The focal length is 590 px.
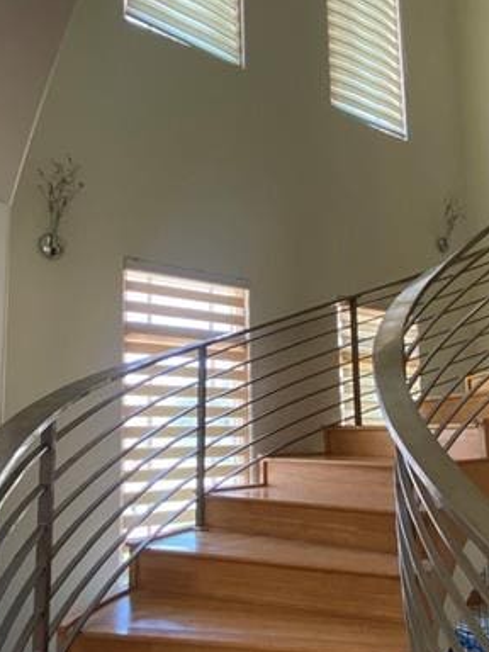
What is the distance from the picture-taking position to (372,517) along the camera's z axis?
2.31 m

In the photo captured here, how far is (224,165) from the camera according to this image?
12.9ft

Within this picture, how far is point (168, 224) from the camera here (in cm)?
353

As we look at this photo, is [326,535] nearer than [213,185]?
Yes

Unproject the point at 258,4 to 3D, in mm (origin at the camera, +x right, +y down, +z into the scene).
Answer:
(92, -2249, 4381)

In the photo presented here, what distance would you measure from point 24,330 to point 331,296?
2230 millimetres

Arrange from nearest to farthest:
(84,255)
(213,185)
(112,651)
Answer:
(112,651), (84,255), (213,185)

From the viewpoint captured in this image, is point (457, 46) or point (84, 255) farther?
point (457, 46)

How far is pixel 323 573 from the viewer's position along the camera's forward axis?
2031 mm

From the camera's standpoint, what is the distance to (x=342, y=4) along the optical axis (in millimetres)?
5033

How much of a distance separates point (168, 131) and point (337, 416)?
2.15 meters

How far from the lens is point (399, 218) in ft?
16.0

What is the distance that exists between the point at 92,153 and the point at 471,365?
11.3 feet

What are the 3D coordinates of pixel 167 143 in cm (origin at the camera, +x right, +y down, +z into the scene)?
(-48, -109, 368)

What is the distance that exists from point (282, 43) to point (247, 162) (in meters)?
1.07

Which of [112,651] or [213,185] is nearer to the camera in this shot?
[112,651]

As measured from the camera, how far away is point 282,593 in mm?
2060

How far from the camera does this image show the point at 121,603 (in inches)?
80.7

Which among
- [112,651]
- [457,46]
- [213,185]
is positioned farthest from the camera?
[457,46]

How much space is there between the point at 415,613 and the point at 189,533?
1.26 metres

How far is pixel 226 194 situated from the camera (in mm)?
3867

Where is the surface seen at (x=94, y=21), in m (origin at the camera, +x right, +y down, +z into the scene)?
(-0.88, -1.74, 3.54)

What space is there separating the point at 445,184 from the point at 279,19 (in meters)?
2.01
